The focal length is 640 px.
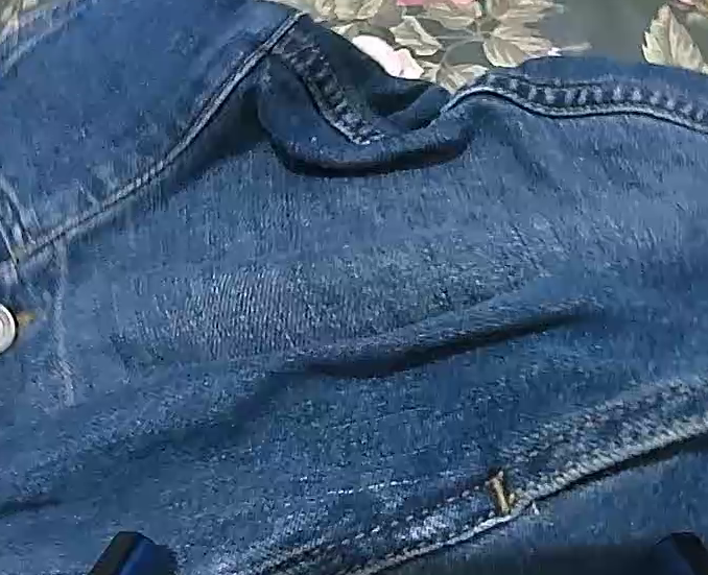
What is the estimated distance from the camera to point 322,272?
6.09 inches

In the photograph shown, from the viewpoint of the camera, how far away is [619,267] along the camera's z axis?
0.423 feet

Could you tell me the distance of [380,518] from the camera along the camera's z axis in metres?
0.113

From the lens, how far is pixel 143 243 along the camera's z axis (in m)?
0.177

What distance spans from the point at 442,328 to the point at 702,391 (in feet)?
0.177

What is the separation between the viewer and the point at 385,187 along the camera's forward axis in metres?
0.175

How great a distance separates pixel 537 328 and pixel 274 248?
72 mm

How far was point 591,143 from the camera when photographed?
16.8 cm

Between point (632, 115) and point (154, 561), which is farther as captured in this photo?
point (632, 115)

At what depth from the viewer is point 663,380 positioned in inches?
4.24

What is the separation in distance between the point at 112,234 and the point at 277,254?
56 millimetres

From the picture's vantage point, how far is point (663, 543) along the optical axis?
96 millimetres

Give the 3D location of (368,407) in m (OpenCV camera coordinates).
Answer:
(0.003, 0.024, 0.126)

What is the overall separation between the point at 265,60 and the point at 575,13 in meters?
0.118

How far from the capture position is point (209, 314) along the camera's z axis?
155 millimetres

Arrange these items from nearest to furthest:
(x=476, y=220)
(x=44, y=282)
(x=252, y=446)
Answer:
(x=252, y=446)
(x=476, y=220)
(x=44, y=282)

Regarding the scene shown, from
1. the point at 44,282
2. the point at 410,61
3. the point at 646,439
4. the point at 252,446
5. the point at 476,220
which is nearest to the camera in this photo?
the point at 646,439

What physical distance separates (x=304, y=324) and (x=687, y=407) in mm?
85

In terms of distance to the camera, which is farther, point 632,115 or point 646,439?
point 632,115

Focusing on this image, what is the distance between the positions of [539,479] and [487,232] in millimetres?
63

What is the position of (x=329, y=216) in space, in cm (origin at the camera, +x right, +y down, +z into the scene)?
(-0.7, -1.9, 16.9)

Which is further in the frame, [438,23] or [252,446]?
[438,23]

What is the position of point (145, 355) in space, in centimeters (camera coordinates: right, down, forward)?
(-5.2, 1.6, 15.4)
